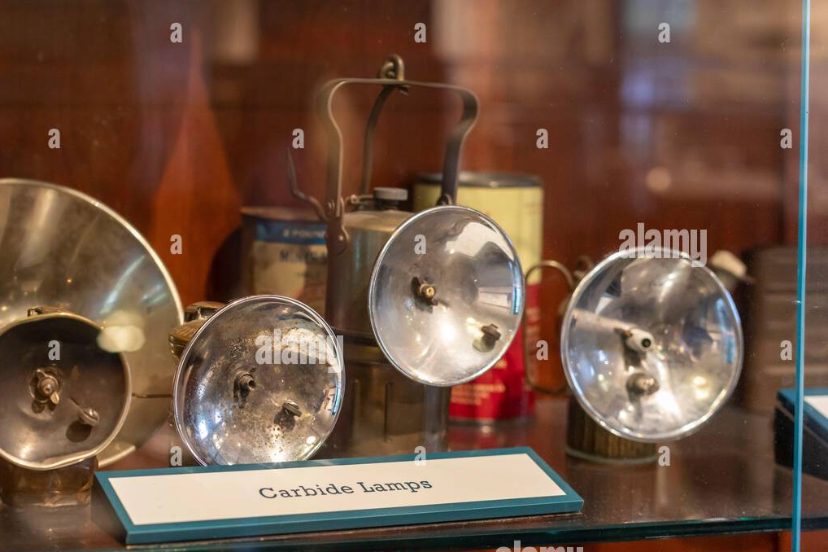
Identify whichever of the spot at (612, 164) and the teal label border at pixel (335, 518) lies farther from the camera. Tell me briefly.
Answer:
The spot at (612, 164) lies farther out.
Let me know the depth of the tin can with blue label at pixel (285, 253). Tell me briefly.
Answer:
Its depth is about 1.09 m.
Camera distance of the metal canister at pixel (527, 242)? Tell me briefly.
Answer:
Depth: 1.14 m.
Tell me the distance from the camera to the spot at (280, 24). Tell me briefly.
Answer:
Close to 1.13 m.
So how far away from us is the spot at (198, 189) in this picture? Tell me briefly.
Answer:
About 1.13 m.
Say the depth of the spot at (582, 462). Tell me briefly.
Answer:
The camera is 1.07 m from the spot at (582, 462).
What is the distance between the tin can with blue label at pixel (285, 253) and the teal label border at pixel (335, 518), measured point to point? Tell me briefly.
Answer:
roughly 0.20 m
